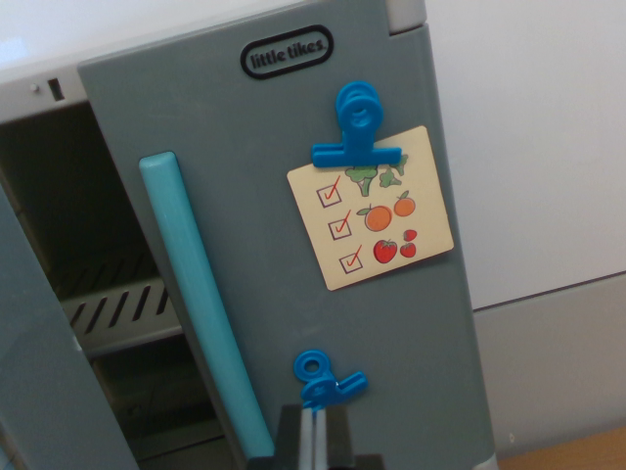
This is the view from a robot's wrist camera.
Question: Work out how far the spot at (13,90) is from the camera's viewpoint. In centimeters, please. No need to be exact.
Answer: 31 centimeters

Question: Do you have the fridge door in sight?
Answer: yes

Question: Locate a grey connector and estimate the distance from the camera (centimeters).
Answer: No grey connector in view, so I can't say.

